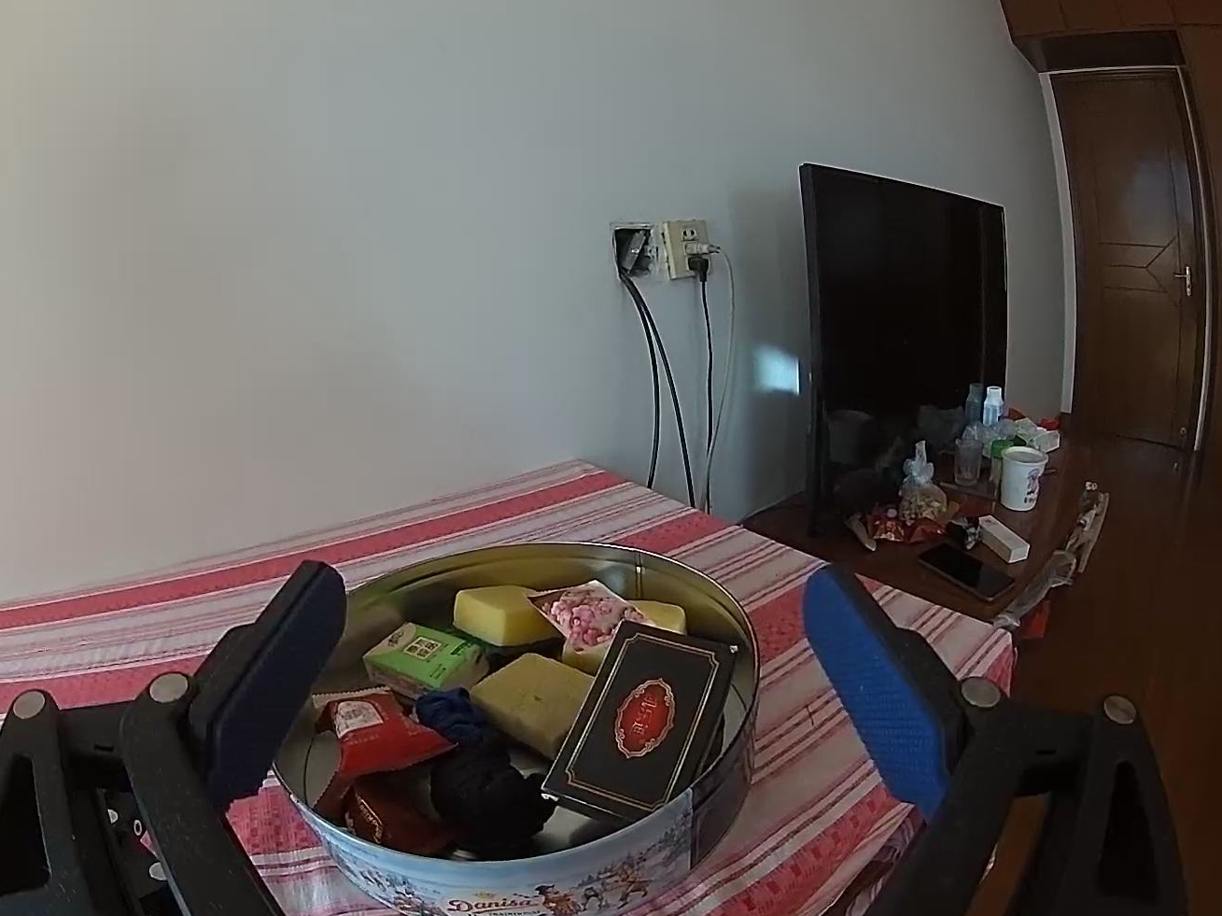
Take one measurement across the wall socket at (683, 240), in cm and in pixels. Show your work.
True size: about 8.5 cm
Opposite edges: (682, 219), (687, 276)
Size in pixels = sqrt((687 - 682)^2 + (276 - 219)^2) = 57 px
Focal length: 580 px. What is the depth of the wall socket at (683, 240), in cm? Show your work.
Distance = focal length * true size / size in pixels = 580 * 8.5 / 57 = 86.5 cm
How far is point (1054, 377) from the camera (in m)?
2.058
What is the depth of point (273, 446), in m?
0.580
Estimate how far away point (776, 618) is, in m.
0.372
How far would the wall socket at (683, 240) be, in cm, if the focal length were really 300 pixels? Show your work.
Distance = focal length * true size / size in pixels = 300 * 8.5 / 57 = 44.7 cm
